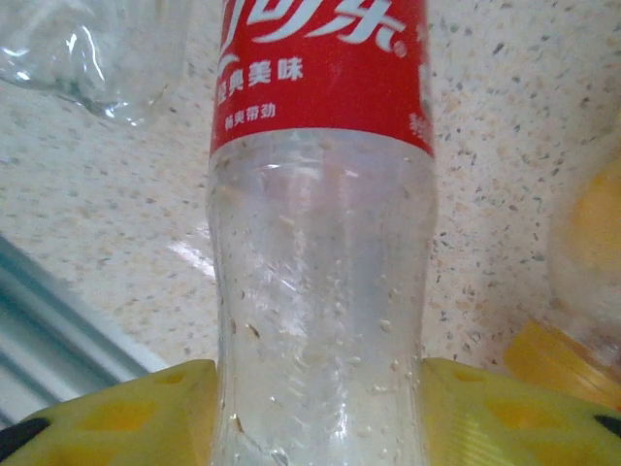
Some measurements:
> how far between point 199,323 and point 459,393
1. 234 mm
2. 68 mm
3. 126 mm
3
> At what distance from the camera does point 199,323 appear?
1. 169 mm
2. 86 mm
1
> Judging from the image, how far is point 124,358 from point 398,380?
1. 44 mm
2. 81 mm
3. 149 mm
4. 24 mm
3
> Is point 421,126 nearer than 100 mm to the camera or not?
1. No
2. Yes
2
